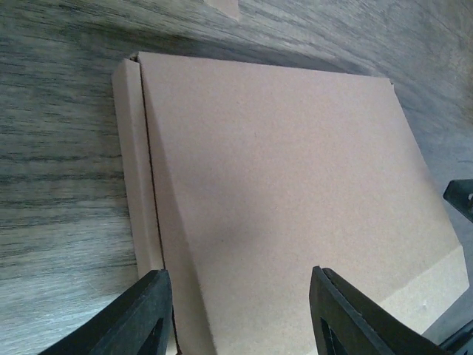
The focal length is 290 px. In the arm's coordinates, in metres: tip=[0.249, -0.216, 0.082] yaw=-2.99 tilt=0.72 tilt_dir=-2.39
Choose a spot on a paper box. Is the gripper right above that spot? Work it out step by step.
Paper box: pixel (271, 173)
Spot straight below the gripper: (215, 271)
Error right in the image: about 0.038 m
Error up in the image: about 0.036 m
Image right, in the arm's axes = (cos(yaw), sin(yaw)) = (cos(-2.99), sin(-2.99)) = (-0.989, -0.151)
Image up, in the arm's axes = (-sin(yaw), cos(yaw)) = (0.151, -0.989)
Move = error right * image right + error up * image up = 0.038 * (-0.989, -0.151) + 0.036 * (0.151, -0.989) = (-0.032, -0.041) m
Target = tip + move = (0.249, -0.216) + (-0.032, -0.041) = (0.217, -0.257) m
Distance to move = sqrt((-0.032)^2 + (-0.041)^2) = 0.052 m
Lined up (within 0.02 m)? 0.052 >= 0.02, so no
